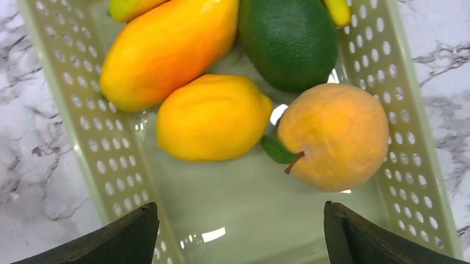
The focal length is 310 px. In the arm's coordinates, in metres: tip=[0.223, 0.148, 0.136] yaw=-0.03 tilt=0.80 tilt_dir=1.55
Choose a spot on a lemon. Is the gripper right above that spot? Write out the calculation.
Lemon: at (214, 118)
Spot straight below the gripper: (250, 184)
Offset right in the picture ≈ -0.021 m
Offset up in the picture ≈ 0.051 m
Picture right, in the arm's axes = (cos(yaw), sin(yaw)) = (cos(-0.03), sin(-0.03)) = (1.000, -0.030)
Picture up, in the arm's axes = (-sin(yaw), cos(yaw)) = (0.030, 1.000)
Move = offset right × picture right + offset up × picture up = -0.021 × (1.000, -0.030) + 0.051 × (0.030, 1.000) = (-0.019, 0.052) m
New position = tip + move = (0.223, 0.148) + (-0.019, 0.052) = (0.204, 0.200) m
Distance to move = √((-0.019)² + 0.052²) = 0.055 m
Lined up (within 0.02 m)? 0.055 ≥ 0.02, so no
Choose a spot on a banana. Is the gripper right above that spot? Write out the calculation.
Banana: at (342, 9)
Spot straight below the gripper: (250, 184)
Offset right in the picture ≈ 0.066 m
Offset up in the picture ≈ 0.124 m
Picture right, in the arm's axes = (cos(yaw), sin(yaw)) = (cos(-0.03), sin(-0.03)) = (1.000, -0.030)
Picture up, in the arm's axes = (-sin(yaw), cos(yaw)) = (0.030, 1.000)
Move = offset right × picture right + offset up × picture up = 0.066 × (1.000, -0.030) + 0.124 × (0.030, 1.000) = (0.070, 0.122) m
New position = tip + move = (0.223, 0.148) + (0.070, 0.122) = (0.293, 0.270) m
Distance to move = √(0.070² + 0.122²) = 0.141 m
Lined up (within 0.02 m)? 0.141 ≥ 0.02, so no
